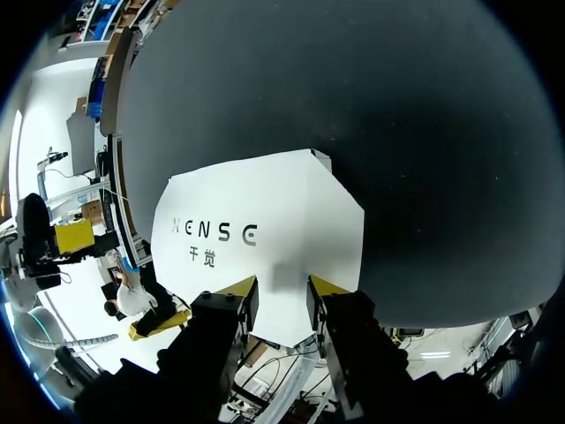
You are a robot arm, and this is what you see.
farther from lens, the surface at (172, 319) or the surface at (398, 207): The surface at (172, 319)
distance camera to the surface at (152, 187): 34.0cm
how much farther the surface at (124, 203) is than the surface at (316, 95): 79.1cm
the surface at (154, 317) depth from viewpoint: 156.3cm
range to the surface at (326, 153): 15.1cm
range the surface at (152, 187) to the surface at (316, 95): 38.6cm
